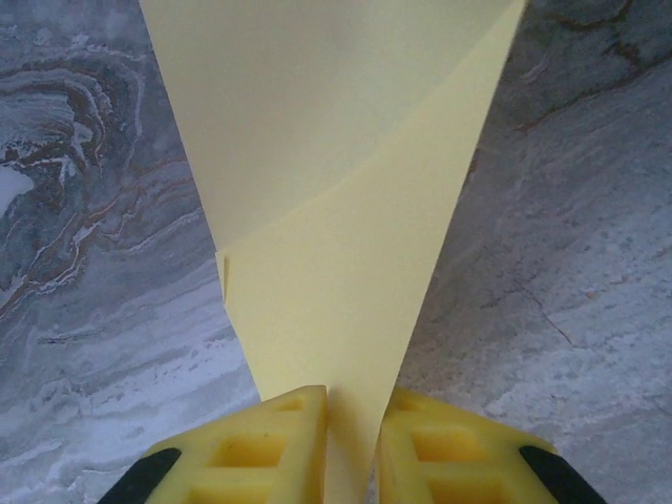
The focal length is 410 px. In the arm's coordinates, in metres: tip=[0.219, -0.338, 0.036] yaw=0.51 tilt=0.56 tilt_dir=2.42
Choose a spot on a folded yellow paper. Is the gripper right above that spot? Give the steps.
Folded yellow paper: pixel (336, 210)
Going straight down, the gripper lands at: (346, 407)
Offset right in the picture ~ -0.005 m
Offset up in the picture ~ 0.048 m
Picture right, in the arm's axes = (cos(yaw), sin(yaw)) = (cos(0.51), sin(0.51)) = (0.873, 0.488)
Picture up, in the arm's axes = (-sin(yaw), cos(yaw)) = (-0.488, 0.873)
Move = offset right * picture right + offset up * picture up = -0.005 * (0.873, 0.488) + 0.048 * (-0.488, 0.873) = (-0.028, 0.039) m
New position = tip + move = (0.219, -0.338) + (-0.028, 0.039) = (0.191, -0.299) m
Length of the move = sqrt((-0.028)**2 + 0.039**2) = 0.048 m
Lined up (within 0.02 m)? 0.048 >= 0.02, so no
